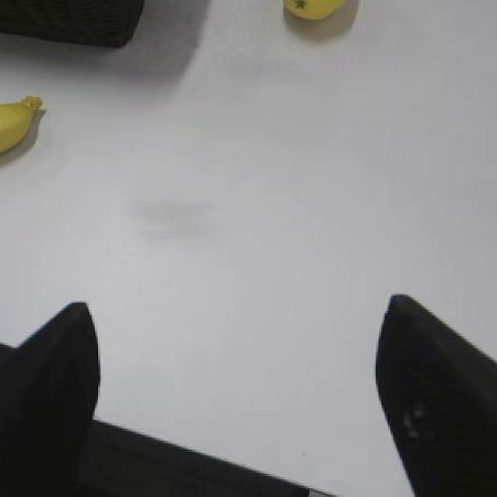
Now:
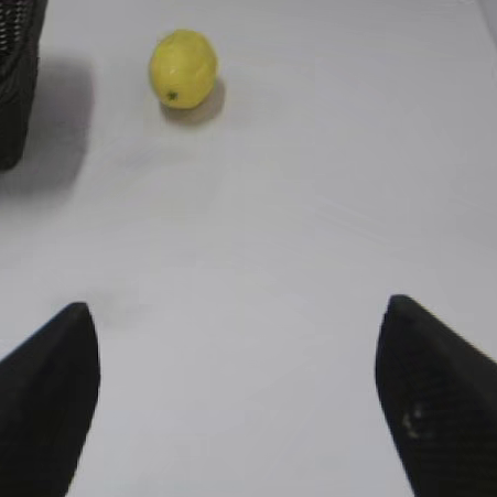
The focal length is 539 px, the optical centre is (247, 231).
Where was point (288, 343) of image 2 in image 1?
[357, 300]
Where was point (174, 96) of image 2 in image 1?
[303, 4]
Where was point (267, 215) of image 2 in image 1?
[369, 160]
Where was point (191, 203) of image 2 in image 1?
[292, 127]
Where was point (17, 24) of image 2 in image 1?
out of view
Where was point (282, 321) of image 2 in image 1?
[357, 276]
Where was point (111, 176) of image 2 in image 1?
[218, 79]
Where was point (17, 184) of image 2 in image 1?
[123, 66]
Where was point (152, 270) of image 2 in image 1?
[238, 190]
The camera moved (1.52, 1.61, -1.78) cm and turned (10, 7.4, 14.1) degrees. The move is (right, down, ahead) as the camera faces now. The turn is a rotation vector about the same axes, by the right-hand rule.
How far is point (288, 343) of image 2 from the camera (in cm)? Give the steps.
Same point in image 1: (357, 300)
Lens distortion: small
With the camera's turn undone = (357, 300) rotated by (-10, -7.4, -14.1) degrees = (314, 374)
Disparity in y = 374 - 343 = 31 px
Pixels from centre = 374 - 231 = 143 px
Depth = (focal length * move down - pixels from centre * move ahead) / disparity = (539 * 1.61 - 143 * (-1.78)) / 31 = (867.79 - (-254.54)) / 31 = 1122.33 / 31 = 36.2 cm
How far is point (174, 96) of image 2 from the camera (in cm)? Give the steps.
Same point in image 1: (303, 4)
Lens distortion: small
With the camera's turn undone = (303, 4) rotated by (-10, -7.4, -14.1) degrees = (190, 109)
Disparity in x = 190 - 174 = 16 px
Pixels from centre = 190 - 247 = -57 px
Depth = (focal length * move right - pixels from centre * move ahead) / disparity = (539 * 1.52 - (-57) * (-1.78)) / 16 = (819.28 - 101.46) / 16 = 717.82 / 16 = 44.9 cm
